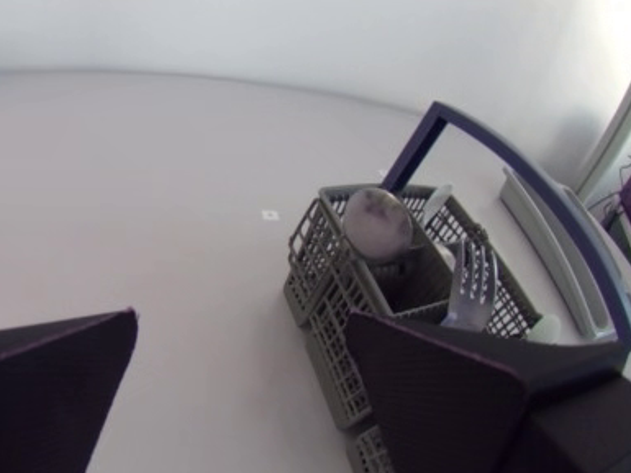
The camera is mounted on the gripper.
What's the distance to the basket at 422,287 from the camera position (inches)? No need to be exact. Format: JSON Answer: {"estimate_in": 12}
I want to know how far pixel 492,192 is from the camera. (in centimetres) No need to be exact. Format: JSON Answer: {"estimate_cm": 68}
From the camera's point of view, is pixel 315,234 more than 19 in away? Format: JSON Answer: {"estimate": false}
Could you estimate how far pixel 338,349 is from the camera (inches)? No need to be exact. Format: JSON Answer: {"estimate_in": 11}
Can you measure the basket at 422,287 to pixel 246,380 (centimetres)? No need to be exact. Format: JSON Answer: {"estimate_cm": 16}
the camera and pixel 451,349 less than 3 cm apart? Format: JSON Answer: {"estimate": false}
